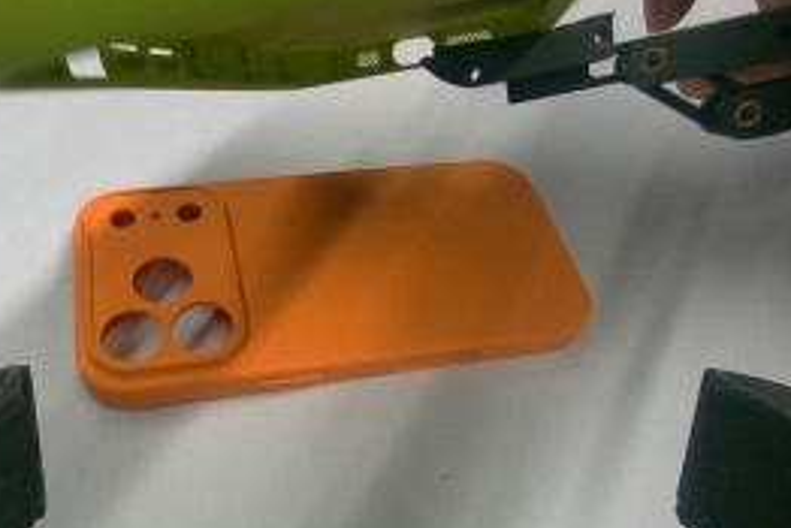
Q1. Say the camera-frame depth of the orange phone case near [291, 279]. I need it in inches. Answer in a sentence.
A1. The depth of the orange phone case near [291, 279] is 7.6 inches.

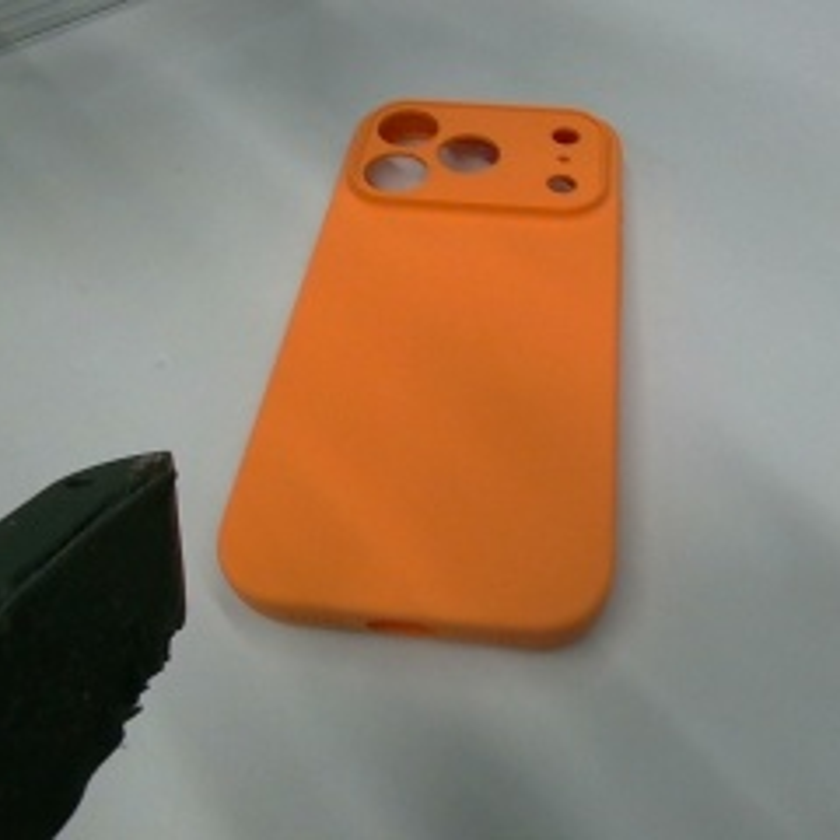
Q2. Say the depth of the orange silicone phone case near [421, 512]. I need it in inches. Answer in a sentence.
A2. The depth of the orange silicone phone case near [421, 512] is 5.7 inches.

